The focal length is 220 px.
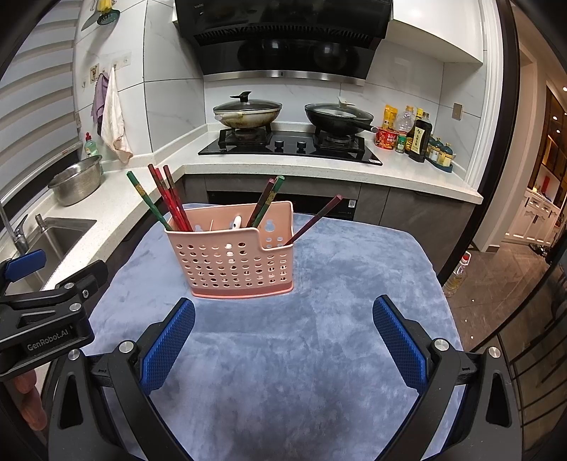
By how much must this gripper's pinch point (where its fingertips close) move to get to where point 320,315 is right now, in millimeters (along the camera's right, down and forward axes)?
(56, 87, 206)

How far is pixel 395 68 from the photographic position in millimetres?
867

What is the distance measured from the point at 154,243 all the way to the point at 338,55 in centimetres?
112.2

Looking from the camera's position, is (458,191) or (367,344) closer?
(367,344)

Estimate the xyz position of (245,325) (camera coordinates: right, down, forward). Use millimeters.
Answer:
(-63, 137, 323)

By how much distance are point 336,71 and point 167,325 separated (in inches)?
48.94

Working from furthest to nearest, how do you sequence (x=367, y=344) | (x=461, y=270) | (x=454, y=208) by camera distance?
(x=461, y=270) → (x=454, y=208) → (x=367, y=344)

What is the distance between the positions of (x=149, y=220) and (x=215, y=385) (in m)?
0.528

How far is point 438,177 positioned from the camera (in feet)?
2.632

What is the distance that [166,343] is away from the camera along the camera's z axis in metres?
0.070

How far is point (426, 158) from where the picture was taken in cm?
100.4

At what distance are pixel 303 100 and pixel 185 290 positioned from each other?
1160 millimetres

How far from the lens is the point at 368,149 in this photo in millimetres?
942

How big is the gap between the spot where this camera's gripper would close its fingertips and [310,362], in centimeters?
20.3

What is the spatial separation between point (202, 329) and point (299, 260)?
0.741 feet

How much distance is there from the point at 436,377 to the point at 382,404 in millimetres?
264

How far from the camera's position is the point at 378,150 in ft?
3.247

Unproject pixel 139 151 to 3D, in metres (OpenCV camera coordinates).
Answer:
(-0.600, -0.357, 0.713)

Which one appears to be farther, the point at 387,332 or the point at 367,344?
the point at 367,344

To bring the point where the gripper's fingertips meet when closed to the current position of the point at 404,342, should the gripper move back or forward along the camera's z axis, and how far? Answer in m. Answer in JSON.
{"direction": "back", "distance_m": 0.059}

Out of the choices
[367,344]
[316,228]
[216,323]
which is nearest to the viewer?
[367,344]

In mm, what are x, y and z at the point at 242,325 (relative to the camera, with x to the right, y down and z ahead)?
(-67, 137, 322)

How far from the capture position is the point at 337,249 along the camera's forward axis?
0.462 metres

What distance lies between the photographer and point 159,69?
58.4 centimetres

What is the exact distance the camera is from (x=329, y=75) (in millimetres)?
904

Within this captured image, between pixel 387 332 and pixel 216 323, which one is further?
pixel 216 323

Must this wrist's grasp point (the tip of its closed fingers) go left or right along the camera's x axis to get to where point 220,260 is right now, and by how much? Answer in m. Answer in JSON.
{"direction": "left", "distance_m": 0.095}
